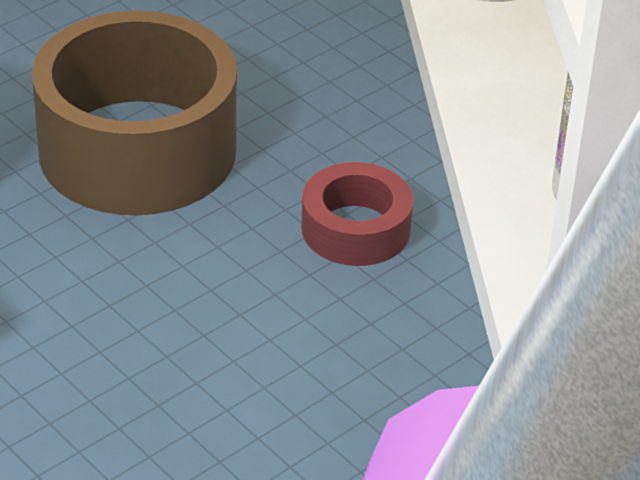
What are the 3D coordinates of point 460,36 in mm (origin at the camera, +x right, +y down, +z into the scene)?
(70, -102, 986)

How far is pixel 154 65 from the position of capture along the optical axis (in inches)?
37.41

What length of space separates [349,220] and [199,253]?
0.228 feet

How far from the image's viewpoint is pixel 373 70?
3.251ft

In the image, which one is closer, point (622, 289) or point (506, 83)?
point (622, 289)

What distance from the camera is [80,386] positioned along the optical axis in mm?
821

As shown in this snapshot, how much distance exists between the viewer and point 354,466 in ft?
2.602

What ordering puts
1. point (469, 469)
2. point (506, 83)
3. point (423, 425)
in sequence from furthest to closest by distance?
point (506, 83)
point (423, 425)
point (469, 469)

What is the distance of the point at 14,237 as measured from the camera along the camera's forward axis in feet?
2.916

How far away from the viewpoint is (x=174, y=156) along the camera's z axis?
88.5cm

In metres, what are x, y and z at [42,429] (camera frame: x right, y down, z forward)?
(-0.113, 0.077, 0.803)

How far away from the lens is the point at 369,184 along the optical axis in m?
0.902

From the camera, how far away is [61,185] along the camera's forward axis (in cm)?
90.8

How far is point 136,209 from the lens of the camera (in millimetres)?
900

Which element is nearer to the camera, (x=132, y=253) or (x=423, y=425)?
(x=423, y=425)

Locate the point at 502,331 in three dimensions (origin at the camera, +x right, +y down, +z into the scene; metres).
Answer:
(0.077, 0.039, 0.830)

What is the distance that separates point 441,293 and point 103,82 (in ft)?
0.670

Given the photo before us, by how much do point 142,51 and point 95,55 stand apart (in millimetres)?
23

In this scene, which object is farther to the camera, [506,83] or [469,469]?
[506,83]

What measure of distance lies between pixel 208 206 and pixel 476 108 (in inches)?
5.48

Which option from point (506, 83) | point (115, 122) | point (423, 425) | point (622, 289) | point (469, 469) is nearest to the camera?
point (622, 289)

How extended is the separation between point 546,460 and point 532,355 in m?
0.025
